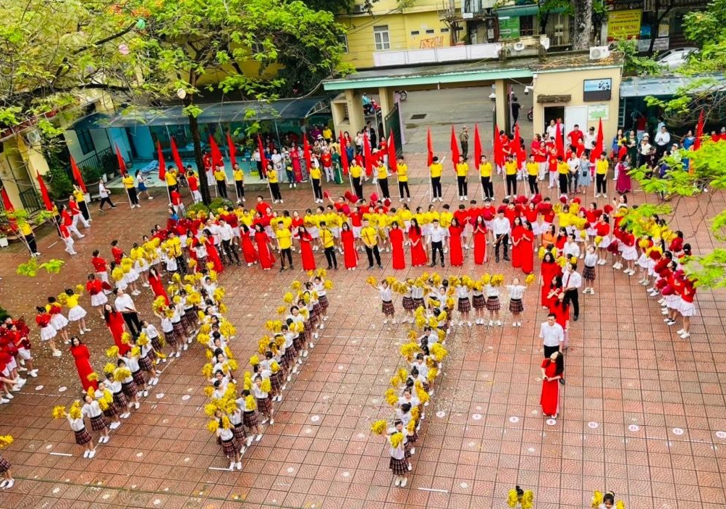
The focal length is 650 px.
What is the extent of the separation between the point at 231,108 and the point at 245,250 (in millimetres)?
9194

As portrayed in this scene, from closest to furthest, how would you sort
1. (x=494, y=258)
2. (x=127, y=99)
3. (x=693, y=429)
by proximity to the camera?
(x=693, y=429), (x=494, y=258), (x=127, y=99)

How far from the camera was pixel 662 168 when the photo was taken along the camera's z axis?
1610cm

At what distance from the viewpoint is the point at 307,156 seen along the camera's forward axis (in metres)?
19.7

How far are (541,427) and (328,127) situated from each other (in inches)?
609

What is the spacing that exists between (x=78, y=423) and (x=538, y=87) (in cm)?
1504

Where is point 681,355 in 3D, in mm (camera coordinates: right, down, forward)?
(5286, 1682, 10722)

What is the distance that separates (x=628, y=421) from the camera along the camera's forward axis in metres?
9.44

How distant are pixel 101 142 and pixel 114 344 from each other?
45.6 feet

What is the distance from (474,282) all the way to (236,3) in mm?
10488

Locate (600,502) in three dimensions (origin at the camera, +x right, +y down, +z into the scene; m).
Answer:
(2.62, 2.73, 7.09)

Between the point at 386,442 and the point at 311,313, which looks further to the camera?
the point at 311,313

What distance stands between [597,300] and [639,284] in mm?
1056

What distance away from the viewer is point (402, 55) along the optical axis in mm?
22463

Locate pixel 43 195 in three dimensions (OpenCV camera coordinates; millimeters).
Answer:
(-8821, -1632, 18279)

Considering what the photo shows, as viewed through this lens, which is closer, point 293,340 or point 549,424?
point 549,424

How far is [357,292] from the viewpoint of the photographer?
46.5 ft

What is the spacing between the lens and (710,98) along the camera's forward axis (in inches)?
631

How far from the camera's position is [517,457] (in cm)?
905

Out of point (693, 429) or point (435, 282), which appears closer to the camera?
point (693, 429)

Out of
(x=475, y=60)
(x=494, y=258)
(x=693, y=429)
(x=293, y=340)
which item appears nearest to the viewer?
(x=693, y=429)

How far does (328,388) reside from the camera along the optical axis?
11109 mm

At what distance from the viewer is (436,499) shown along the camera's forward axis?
8563 millimetres
